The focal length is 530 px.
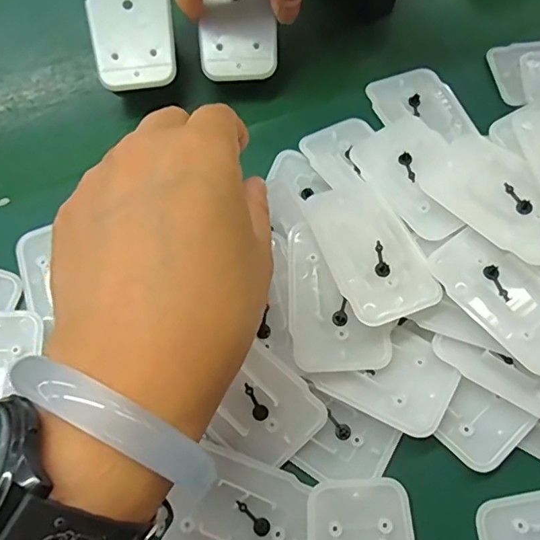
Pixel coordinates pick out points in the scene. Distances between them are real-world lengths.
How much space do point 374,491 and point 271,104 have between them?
0.691 feet

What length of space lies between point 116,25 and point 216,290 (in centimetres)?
20.5

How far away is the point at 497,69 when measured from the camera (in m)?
0.301

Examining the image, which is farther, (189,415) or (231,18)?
(231,18)

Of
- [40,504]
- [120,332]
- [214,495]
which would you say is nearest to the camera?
[40,504]

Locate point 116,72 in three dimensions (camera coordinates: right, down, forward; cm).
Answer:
(-8.4, -10.8, 29.0)

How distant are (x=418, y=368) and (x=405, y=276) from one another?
4.1cm

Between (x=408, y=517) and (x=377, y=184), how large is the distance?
14.9cm

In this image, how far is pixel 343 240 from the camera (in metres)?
0.236

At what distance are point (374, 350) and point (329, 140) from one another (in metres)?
0.117

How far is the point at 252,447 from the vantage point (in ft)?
0.741

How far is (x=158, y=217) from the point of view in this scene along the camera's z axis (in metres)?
0.158

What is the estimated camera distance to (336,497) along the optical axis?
0.221m

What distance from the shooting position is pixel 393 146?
267mm

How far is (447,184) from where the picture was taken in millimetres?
243

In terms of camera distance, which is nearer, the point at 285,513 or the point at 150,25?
the point at 285,513

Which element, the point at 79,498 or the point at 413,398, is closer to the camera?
the point at 79,498

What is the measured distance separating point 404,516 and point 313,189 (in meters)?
0.158

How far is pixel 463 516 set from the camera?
219 millimetres

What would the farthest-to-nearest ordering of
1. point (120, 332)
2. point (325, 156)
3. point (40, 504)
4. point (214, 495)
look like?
point (325, 156)
point (214, 495)
point (120, 332)
point (40, 504)

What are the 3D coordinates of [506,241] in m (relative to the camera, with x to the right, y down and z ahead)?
(0.102, -0.012, 0.225)

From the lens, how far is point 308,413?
22.3 cm

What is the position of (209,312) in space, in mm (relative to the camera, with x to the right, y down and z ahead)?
(-18, 12, 156)
